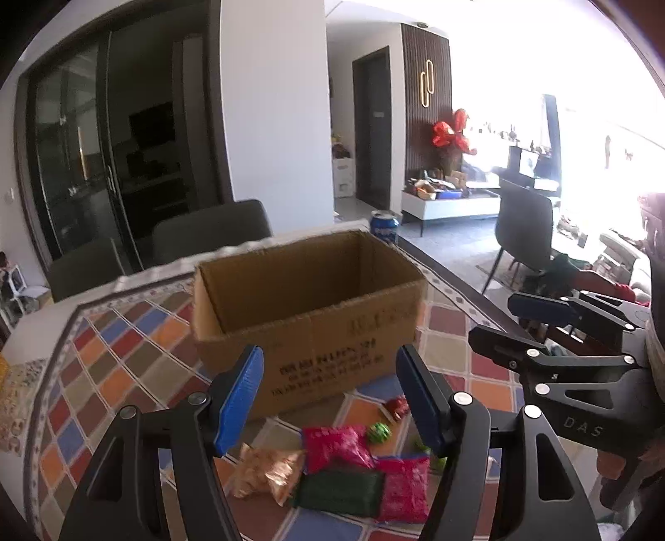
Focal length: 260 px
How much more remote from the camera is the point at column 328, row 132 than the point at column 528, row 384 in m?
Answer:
The depth of the point at column 328, row 132 exceeds that of the point at column 528, row 384 by 1.205m.
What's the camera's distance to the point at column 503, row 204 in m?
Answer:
From the look of it, the point at column 503, row 204 is 1.119m from the camera.
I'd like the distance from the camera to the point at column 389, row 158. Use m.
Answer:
The z-distance from the camera to the point at column 389, row 158 is 2.777m.
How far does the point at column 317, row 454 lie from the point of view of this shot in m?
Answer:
Along the camera's viewing axis, the point at column 317, row 454 is 0.214m out.
